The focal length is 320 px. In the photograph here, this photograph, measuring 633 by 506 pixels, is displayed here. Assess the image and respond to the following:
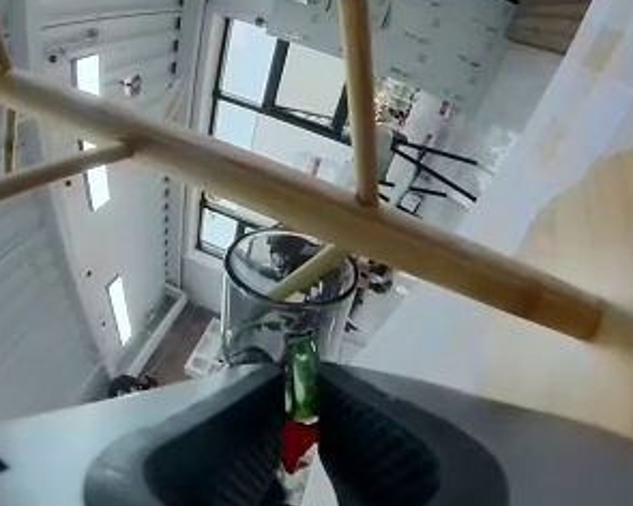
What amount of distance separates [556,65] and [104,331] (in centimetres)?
478.8

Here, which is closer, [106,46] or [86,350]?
[106,46]

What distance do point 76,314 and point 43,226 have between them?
1.25 m

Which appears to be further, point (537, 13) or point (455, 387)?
point (537, 13)

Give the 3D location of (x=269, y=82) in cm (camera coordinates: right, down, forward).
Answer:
(-51.2, -186.8, 322.0)

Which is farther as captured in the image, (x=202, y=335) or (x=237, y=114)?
(x=202, y=335)

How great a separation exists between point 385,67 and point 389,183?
0.94 m

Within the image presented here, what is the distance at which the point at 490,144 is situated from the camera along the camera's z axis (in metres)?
1.98

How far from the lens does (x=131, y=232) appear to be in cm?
351.9

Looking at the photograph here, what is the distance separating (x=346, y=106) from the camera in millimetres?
3244

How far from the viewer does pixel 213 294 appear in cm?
472.0

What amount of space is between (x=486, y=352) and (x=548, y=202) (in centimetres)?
10.5

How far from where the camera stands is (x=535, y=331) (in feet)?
0.51

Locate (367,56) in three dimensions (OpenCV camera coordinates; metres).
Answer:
(0.015, -0.056, 0.082)

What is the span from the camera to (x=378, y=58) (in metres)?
2.25

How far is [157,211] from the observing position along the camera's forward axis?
394.6cm

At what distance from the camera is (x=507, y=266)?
0.368 ft
